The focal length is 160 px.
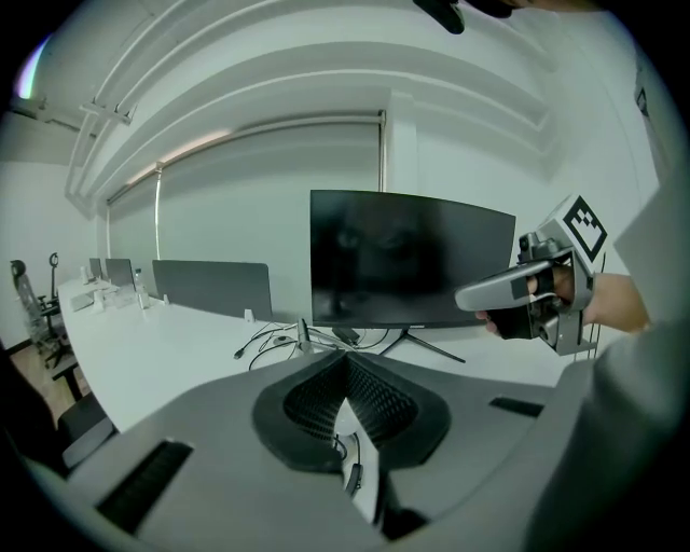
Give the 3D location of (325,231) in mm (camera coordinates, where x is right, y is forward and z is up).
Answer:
(-49, 379, 104)

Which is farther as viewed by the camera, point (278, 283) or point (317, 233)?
point (278, 283)

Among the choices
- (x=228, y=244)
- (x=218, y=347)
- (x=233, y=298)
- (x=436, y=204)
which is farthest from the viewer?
(x=228, y=244)

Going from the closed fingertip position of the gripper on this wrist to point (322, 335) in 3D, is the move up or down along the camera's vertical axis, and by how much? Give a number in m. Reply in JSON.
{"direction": "down", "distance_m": 0.170}

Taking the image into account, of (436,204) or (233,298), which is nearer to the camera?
(436,204)

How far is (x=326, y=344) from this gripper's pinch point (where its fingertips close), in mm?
459

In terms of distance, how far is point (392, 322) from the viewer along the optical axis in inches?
17.24

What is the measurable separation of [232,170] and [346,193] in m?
0.904

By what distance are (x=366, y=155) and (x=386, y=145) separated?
116 mm

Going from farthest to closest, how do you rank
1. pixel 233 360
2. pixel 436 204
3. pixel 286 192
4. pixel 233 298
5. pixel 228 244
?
pixel 228 244, pixel 286 192, pixel 233 298, pixel 233 360, pixel 436 204

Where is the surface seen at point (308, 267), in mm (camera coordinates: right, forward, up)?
(-196, 851, 36)

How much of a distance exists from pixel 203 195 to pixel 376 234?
1.168 meters

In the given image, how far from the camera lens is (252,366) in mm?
387

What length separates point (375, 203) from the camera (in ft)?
1.179

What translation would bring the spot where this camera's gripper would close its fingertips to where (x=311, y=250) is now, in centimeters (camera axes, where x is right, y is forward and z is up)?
(-9.3, 28.2, 11.2)

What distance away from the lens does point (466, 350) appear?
0.450 metres

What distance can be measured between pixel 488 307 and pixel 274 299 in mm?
957

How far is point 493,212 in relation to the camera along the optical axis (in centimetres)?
35.2

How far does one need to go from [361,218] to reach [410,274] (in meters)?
0.186

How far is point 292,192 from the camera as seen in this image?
2.535ft

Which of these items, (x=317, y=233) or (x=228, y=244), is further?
(x=228, y=244)

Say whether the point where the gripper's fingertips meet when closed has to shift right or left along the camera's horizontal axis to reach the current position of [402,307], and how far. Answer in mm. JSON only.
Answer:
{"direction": "right", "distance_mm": 147}

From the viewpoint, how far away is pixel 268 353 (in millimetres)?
451

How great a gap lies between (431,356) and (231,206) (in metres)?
1.206

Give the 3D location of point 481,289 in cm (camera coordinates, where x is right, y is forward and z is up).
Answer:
(14.1, 14.1, -1.6)

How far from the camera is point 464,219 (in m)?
0.360

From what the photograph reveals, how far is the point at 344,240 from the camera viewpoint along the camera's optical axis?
0.384 meters
